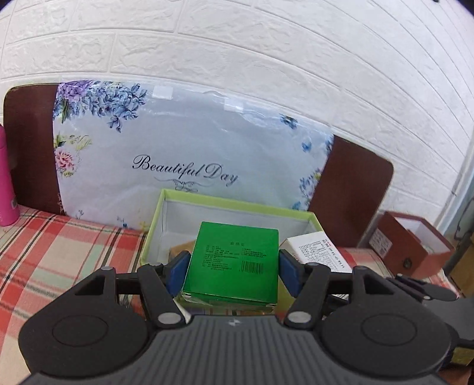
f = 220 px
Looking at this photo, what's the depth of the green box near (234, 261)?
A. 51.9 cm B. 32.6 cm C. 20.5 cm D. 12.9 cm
D
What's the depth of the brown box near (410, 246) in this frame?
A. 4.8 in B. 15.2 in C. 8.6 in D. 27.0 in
B
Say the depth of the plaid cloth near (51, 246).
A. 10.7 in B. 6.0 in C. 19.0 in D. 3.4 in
A
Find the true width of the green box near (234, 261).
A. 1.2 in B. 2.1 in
B
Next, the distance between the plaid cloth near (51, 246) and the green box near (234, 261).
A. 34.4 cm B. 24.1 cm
A
